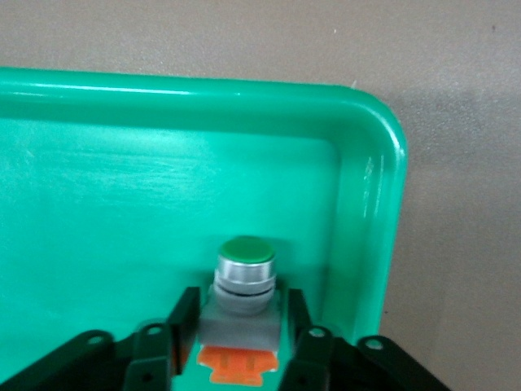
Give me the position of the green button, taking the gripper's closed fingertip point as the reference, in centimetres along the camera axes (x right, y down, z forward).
[0.1, -3.9, -1.9]

